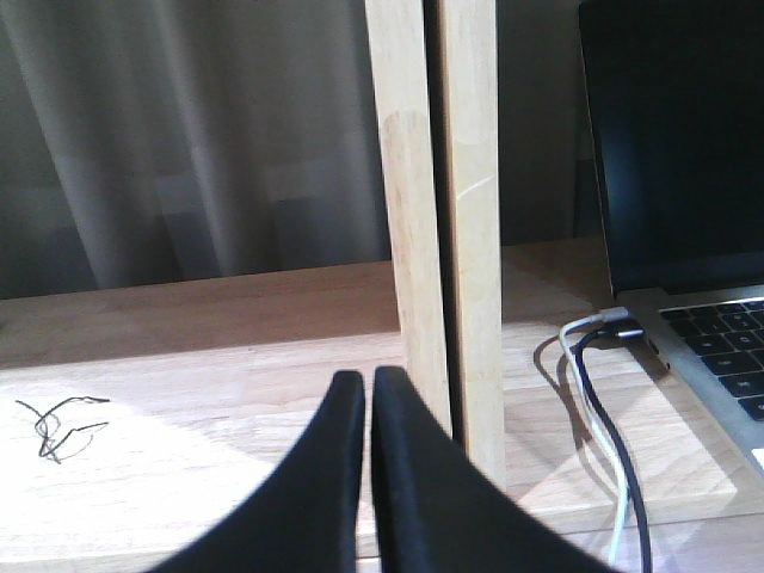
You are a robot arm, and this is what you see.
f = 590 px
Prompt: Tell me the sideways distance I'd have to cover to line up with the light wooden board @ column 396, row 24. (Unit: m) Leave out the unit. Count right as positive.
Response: 0.012

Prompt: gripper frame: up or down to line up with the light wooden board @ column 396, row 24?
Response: up

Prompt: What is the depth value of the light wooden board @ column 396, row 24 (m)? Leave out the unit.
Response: 0.193

